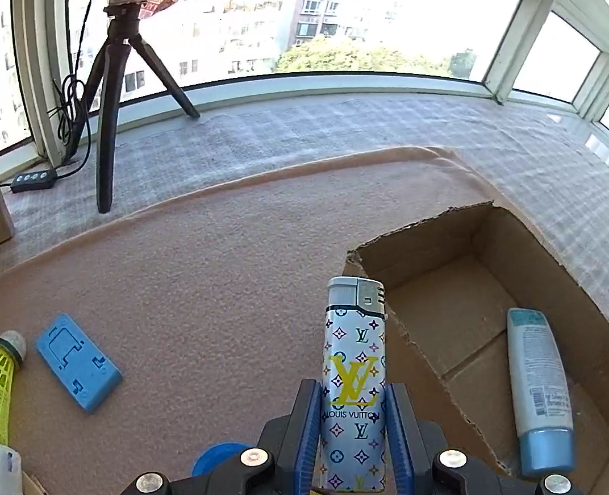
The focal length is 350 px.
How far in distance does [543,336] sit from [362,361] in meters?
0.195

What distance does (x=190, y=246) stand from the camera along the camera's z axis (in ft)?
0.915

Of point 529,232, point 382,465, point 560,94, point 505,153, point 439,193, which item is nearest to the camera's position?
point 382,465

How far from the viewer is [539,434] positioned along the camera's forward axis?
6.40 inches

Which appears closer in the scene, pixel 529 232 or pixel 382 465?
pixel 382 465

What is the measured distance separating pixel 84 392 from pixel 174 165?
251mm

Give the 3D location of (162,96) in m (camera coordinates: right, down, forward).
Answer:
(-0.201, -0.213, 0.426)

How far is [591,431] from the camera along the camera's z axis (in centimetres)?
18.7

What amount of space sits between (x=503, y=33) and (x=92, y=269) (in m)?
0.903

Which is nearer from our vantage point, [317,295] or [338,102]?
[317,295]

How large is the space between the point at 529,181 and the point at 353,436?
1.705 ft

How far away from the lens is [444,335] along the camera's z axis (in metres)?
0.242

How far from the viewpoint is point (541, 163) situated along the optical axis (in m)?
0.527

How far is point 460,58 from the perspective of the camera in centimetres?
64.8

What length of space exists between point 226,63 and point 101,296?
0.379m

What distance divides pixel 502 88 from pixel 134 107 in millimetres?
787

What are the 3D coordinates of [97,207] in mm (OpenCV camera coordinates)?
(-206, -46, 303)

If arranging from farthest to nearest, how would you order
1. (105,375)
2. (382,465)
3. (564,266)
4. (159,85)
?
(159,85) > (564,266) > (105,375) > (382,465)

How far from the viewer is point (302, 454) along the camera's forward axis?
7.6 centimetres

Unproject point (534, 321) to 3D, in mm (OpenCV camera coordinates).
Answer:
(186, 55, 234)

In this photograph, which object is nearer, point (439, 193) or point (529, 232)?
point (529, 232)

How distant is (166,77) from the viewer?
342mm

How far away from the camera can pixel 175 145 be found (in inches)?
15.10
